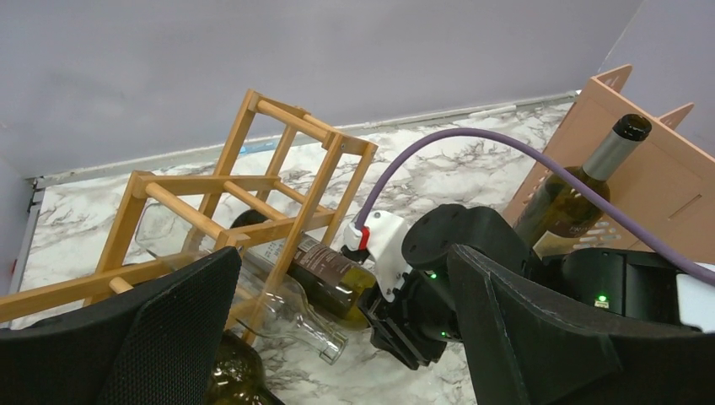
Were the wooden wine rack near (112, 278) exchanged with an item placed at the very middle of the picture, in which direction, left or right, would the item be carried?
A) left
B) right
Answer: A
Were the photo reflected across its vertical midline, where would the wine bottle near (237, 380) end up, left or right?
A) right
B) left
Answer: A
